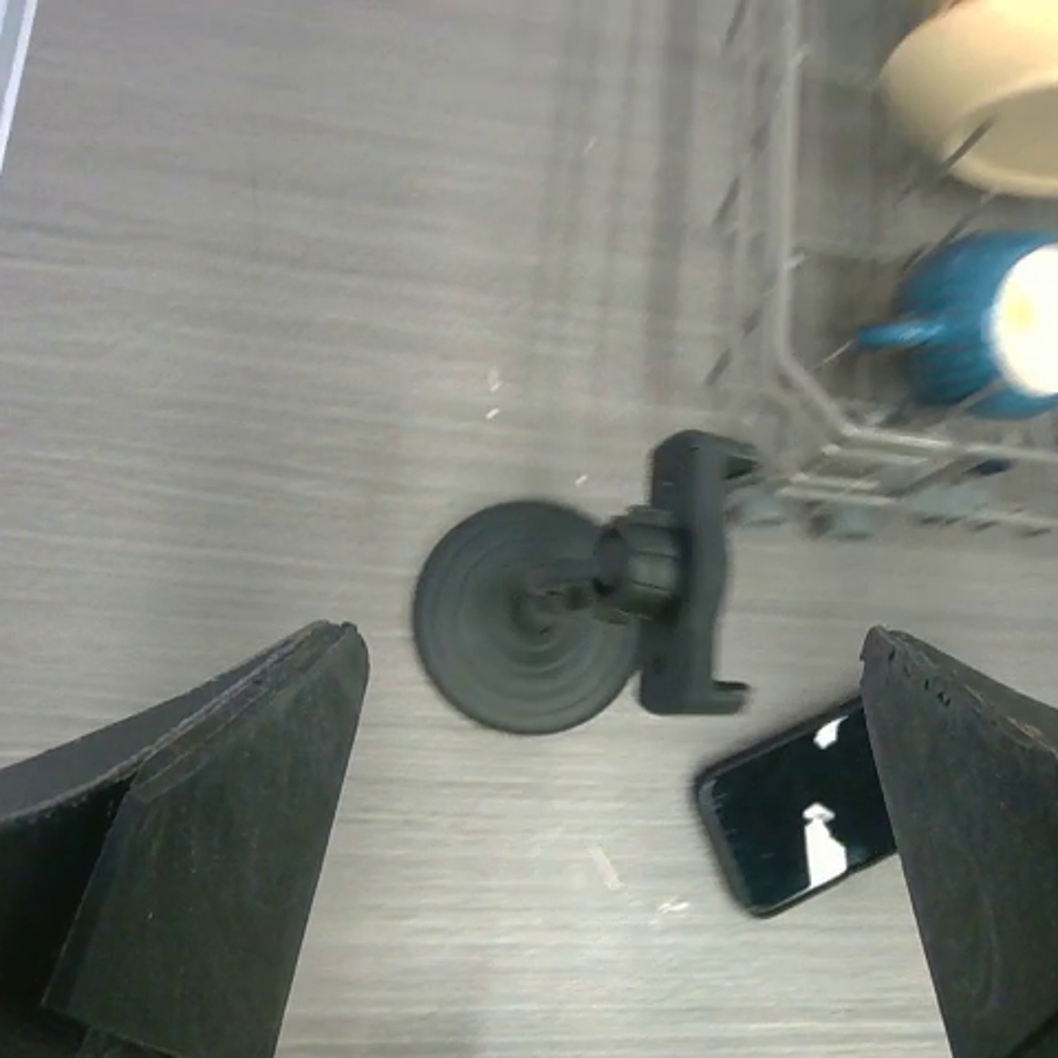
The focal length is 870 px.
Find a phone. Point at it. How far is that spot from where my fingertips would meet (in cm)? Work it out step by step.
Where the fingertips would meet: at (610, 640), depth ≈ 14.9 cm
Phone: at (792, 810), depth ≈ 41.9 cm
Forward = object depth - fingertip depth = 41.9 - 14.9 = 27.0 cm
Right of the fingertips ≈ 8.2 cm
Down from the fingertips ≈ 11.6 cm
Straight-line distance = sqrt(forward^2 + right^2 + down^2) = sqrt(27.0^2 + 8.2^2 + 11.6^2) = 30.5 cm
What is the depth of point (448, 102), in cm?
45.7
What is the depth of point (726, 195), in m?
0.479
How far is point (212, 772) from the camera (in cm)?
9.3
